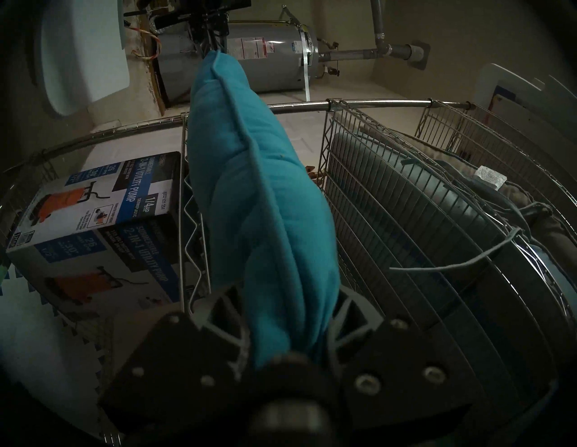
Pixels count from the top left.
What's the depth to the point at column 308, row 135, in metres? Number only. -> 1.602
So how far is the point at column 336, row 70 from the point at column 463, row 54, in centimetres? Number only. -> 130.3
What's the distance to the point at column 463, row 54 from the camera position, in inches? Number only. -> 59.9
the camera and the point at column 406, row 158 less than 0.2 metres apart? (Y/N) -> N
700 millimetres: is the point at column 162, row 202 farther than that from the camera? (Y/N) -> N
